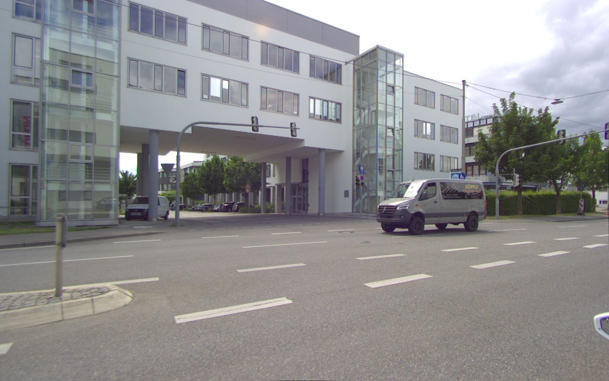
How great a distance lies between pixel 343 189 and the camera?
30.3 metres

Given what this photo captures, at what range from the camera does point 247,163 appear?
4451cm

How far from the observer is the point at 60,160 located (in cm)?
1826

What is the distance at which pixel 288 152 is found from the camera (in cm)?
3563

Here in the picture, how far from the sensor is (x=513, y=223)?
54.5 feet

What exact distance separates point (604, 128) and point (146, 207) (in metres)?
30.1

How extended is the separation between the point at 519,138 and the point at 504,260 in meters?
24.0

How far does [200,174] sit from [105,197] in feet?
127

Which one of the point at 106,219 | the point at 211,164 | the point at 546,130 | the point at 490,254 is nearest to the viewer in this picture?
the point at 490,254

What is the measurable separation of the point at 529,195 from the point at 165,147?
3876 centimetres

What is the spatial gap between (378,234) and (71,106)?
1638 cm

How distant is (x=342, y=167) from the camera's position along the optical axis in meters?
30.6

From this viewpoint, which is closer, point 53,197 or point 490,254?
point 490,254

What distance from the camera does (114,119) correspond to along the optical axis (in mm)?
17570

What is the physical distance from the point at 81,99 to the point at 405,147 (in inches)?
1172

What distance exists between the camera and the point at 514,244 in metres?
9.34

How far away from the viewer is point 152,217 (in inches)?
825

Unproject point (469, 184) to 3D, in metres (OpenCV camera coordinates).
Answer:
(8.02, -0.38, 15.42)

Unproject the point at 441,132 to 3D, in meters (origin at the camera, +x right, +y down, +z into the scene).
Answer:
(18.54, -8.00, 42.93)

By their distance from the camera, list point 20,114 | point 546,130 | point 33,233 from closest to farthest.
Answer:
point 33,233 → point 20,114 → point 546,130

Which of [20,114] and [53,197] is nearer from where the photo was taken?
[53,197]

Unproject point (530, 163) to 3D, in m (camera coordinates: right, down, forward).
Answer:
(18.30, -2.27, 25.56)

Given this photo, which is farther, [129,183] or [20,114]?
[129,183]
